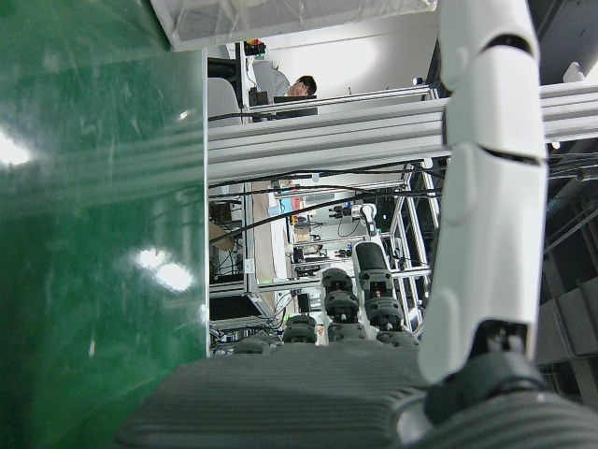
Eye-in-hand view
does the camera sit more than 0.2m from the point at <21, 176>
no
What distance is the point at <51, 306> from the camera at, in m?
Relative to the camera, the point at <51, 306> sits at a depth of 0.114m.
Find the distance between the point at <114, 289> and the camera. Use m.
Relative to the camera, the point at <114, 289> sits at a depth of 0.153m.
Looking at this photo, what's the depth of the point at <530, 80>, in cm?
Along the camera's viewing axis, the point at <530, 80> is 7.6cm out.
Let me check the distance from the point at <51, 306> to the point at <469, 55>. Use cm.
The real-world distance between the point at <51, 306> and the point at <469, 55> is approximately 11.5cm.
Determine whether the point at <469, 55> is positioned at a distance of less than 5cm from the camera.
no
